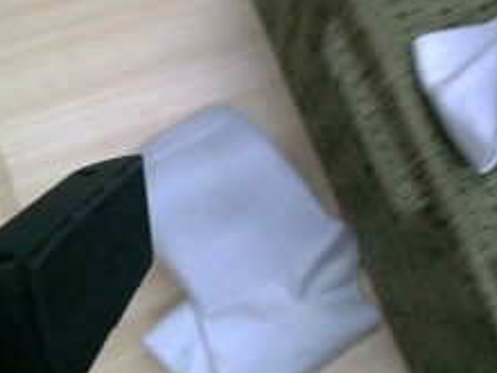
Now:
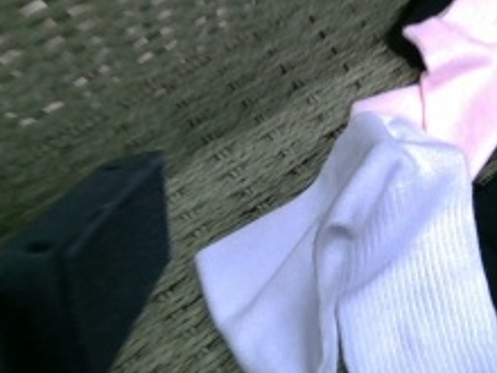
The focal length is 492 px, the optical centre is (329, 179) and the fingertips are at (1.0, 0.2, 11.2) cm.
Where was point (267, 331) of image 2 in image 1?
[469, 92]
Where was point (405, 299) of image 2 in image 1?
out of view
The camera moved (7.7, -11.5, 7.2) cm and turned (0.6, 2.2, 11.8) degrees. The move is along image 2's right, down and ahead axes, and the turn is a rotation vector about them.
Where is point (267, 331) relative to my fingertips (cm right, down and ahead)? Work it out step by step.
In image 1: (469, 92)
Lens distortion: small
With the camera's turn undone = (469, 92) rotated by (-0.6, -2.2, -11.8) degrees = (429, 74)
Parallax in y = 74 - 331 = -257 px
Pixels from centre = 74 - 179 = -105 px
Depth = (focal length * move down - pixels from centre * move ahead) / parallax = (492 * (-11.5) - (-105) * 7.2) / (-257) = (-5658 - (-756)) / (-257) = -4902 / (-257) = 19.1 cm
Right of the camera = (x - centre x) * depth / focal length = (267 - 329) * 19.1 / 492 = -2.4 cm
Down from the camera = (y - centre y) * depth / focal length = (331 - 179) * 19.1 / 492 = 5.9 cm
Offset = (right, down, depth) - fingertips = (-2.4, 5.9, 19.1) - (1.0, 0.2, 11.2) = (-3.4, 5.7, 7.9) cm
Between the fingers? no
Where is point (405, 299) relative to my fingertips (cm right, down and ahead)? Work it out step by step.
In image 1: out of view, so can't triangulate
Depth by eye ~ 21.3 cm
Right of the camera = (x - centre x) * depth / focal length = (405 - 329) * 21.3 / 492 = 3.3 cm
Down from the camera = (y - centre y) * depth / focal length = (299 - 179) * 21.3 / 492 = 5.2 cm
Offset = (right, down, depth) - fingertips = (3.3, 5.2, 21.3) - (1.0, 0.2, 11.2) = (2.3, 5.0, 10.1) cm
Between the fingers? no
